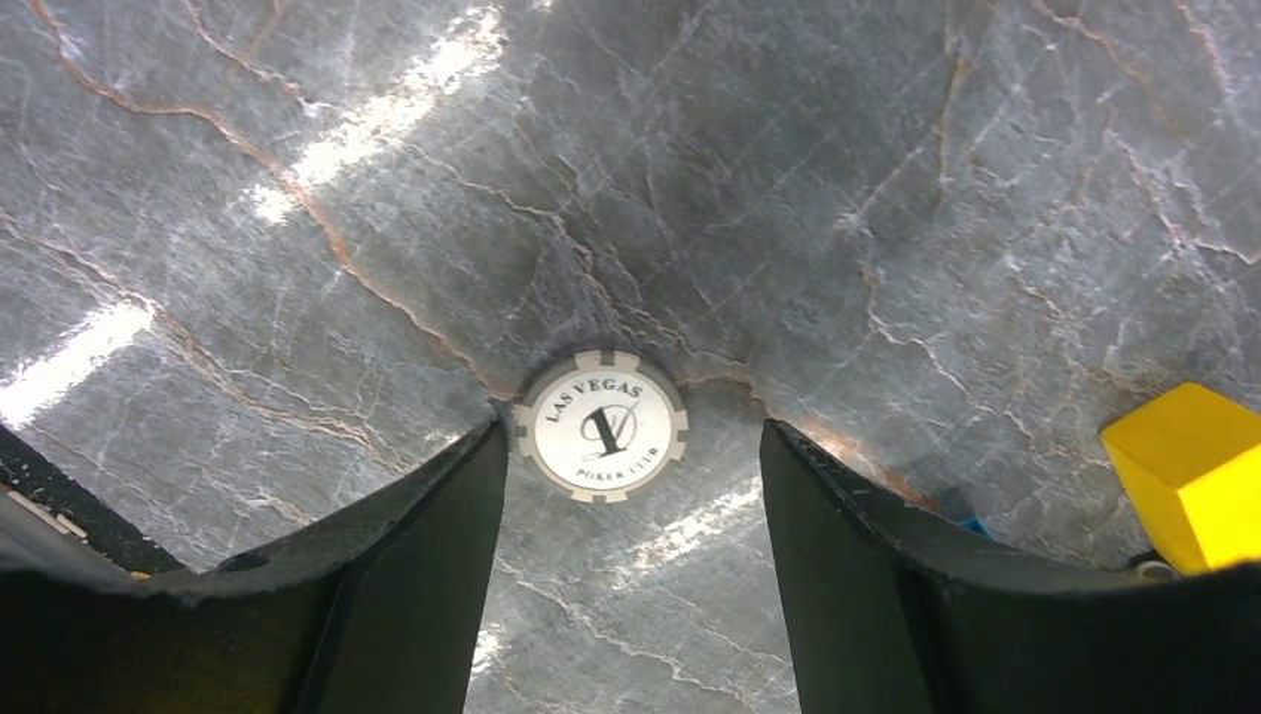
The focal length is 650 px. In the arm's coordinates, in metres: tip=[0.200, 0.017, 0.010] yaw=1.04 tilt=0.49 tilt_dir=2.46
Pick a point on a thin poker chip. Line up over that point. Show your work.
Thin poker chip: at (601, 415)
Going straight down, the gripper lands at: (631, 435)
Gap right in the image ≈ -0.007 m
Gap up in the image ≈ 0.005 m
Image right, in the arm's axes = (cos(yaw), sin(yaw)) = (cos(1.04), sin(1.04)) = (0.506, 0.862)
Image up, in the arm's axes = (-sin(yaw), cos(yaw)) = (-0.862, 0.506)
Move = gap right · image right + gap up · image up = -0.007 · (0.506, 0.862) + 0.005 · (-0.862, 0.506) = (-0.008, -0.004) m
Goal = tip + move = (0.200, 0.017) + (-0.008, -0.004) = (0.192, 0.013) m
Length of the move = √((-0.008)² + (-0.004)²) = 0.009 m
Lined up to begin with (within 0.02 m)? 0.009 < 0.02, so yes
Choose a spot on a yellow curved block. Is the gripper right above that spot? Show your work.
Yellow curved block: at (1184, 445)
Going straight down, the gripper lands at: (631, 435)
Gap right in the image ≈ 0.128 m
Gap up in the image ≈ 0.000 m
Image right, in the arm's axes = (cos(yaw), sin(yaw)) = (cos(1.04), sin(1.04)) = (0.506, 0.862)
Image up, in the arm's axes = (-sin(yaw), cos(yaw)) = (-0.862, 0.506)
Move = gap right · image right + gap up · image up = 0.128 · (0.506, 0.862) + 0.000 · (-0.862, 0.506) = (0.065, 0.110) m
Goal = tip + move = (0.200, 0.017) + (0.065, 0.110) = (0.265, 0.127) m
Length of the move = √(0.065² + 0.110²) = 0.128 m
Lined up (within 0.02 m)? 0.128 ≥ 0.02, so no
